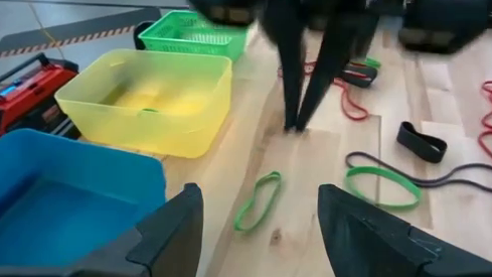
[request] If the yellow basket seen at (145, 102) must leave the photo by the nearest side, which way does it travel, left or right?
[reply] left
[request] If this photo were rotated 90 degrees clockwise, would the yellow basket seen at (145, 102) end up nearer the top or bottom?
[reply] top
